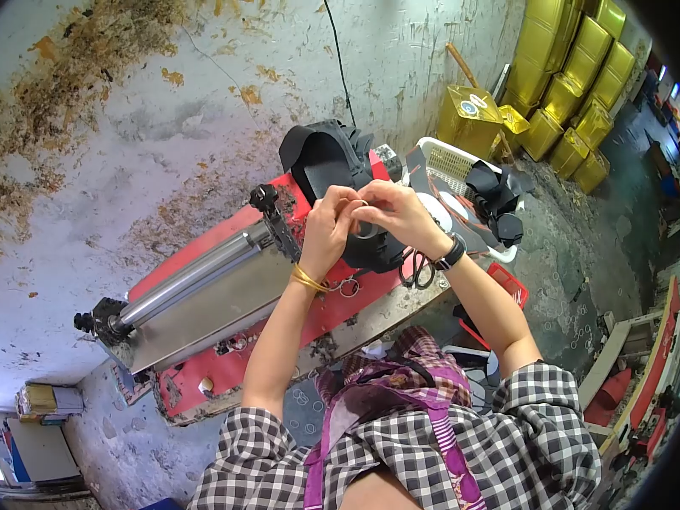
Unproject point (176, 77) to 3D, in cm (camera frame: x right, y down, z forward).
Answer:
(-40.5, -45.9, 45.1)

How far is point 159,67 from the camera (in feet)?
1.302

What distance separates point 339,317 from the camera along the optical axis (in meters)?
0.615

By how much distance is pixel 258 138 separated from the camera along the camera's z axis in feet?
2.652

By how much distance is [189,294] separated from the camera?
476 millimetres

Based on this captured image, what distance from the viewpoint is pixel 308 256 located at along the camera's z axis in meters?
0.331

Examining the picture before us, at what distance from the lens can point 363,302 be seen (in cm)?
62.4

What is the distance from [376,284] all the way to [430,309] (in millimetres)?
772

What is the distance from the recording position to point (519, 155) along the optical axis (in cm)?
146.7

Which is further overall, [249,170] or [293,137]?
[249,170]

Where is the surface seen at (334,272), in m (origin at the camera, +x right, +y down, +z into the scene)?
(-0.011, 0.038, 0.576)

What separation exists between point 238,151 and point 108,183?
464 mm

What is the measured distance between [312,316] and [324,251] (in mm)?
352

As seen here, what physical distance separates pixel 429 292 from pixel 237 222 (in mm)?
579

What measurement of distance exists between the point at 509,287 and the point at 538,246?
441mm

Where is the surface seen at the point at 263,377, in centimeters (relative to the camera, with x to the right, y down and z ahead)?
(-10.0, 16.5, 31.2)

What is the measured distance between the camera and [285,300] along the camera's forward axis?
33.6 centimetres

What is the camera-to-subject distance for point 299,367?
59.1cm

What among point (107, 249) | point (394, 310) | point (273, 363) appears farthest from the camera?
point (107, 249)

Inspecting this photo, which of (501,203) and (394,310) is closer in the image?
(394,310)

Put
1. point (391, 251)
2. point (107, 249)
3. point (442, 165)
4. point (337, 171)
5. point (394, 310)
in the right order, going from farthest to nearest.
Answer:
point (442, 165), point (107, 249), point (394, 310), point (391, 251), point (337, 171)

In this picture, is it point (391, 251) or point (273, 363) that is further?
point (391, 251)

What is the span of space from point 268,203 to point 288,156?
4.75 inches
